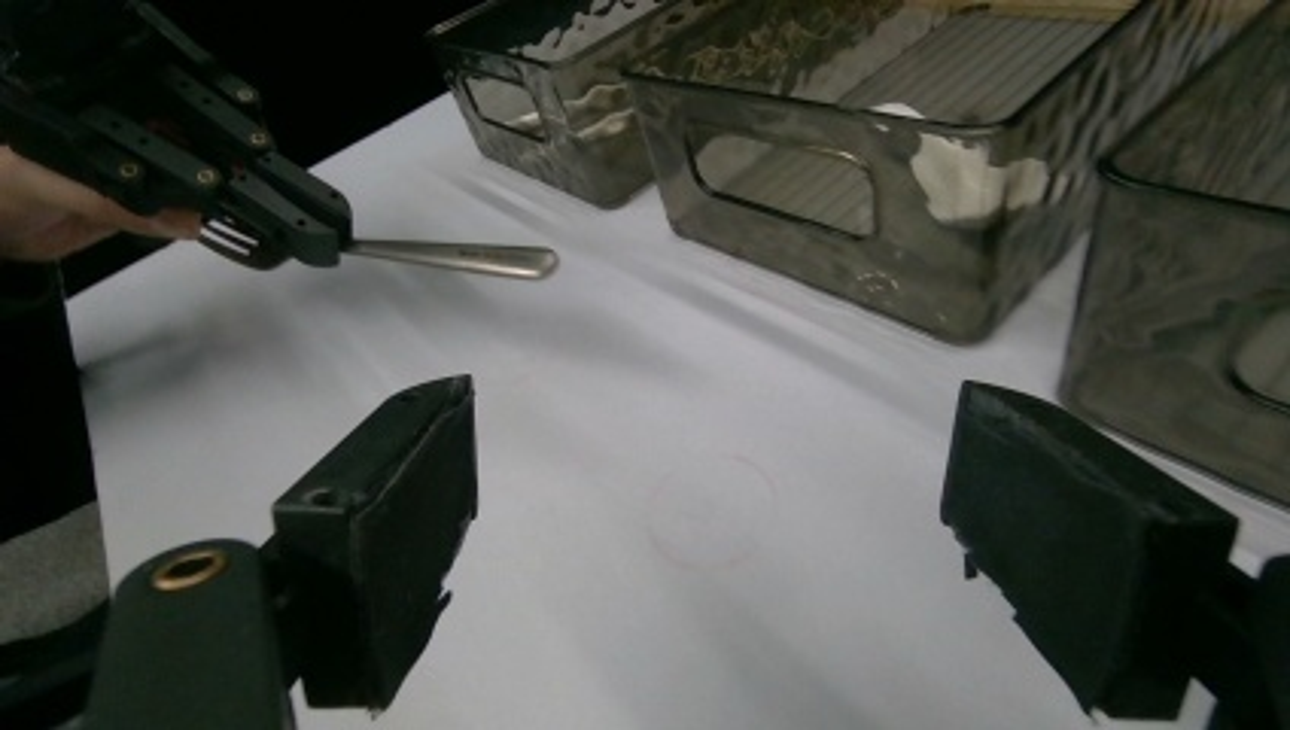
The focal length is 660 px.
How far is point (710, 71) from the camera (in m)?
0.289
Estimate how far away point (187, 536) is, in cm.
25.5
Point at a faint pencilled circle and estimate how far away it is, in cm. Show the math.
Position in the image: (713, 500)
Opposite edges: (649, 512), (771, 512)
Size in the image = 771 − 649 = 122 px
Real size ≈ 3.7 cm
Distance = focal length × real size / size in the image = 660 × 3.7 / 122 = 20.0 cm
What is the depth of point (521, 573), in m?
0.201
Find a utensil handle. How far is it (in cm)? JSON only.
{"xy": [518, 263], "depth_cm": 21.6}
